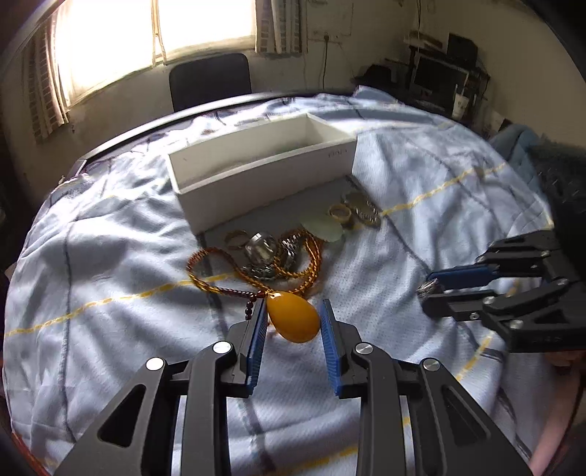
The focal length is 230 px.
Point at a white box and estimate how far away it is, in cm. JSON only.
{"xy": [224, 175], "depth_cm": 16.3}
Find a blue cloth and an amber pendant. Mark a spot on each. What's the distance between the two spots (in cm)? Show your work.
Blue cloth: pixel (102, 296), depth ≈ 13.7 cm
Amber pendant: pixel (293, 318), depth ≈ 11.1 cm
Difference across the image ≈ 16.3 cm
Depth difference = 13.7 - 11.1 = 2.6 cm
Total distance = √(difference across the image² + depth difference²) = √(16.3² + 2.6²) = 16.5 cm
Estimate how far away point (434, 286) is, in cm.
14.6
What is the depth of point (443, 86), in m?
0.96
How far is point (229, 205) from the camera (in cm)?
18.4
